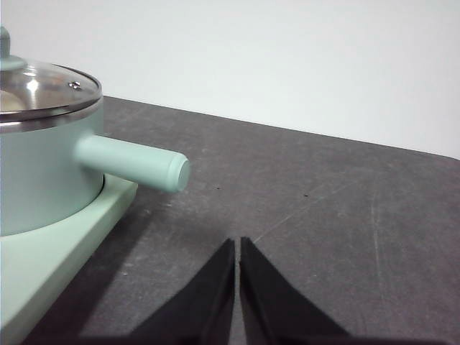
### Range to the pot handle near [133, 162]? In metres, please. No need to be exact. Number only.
0.24

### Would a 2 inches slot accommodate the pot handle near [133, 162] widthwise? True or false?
True.

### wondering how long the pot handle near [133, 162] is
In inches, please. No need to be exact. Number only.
3

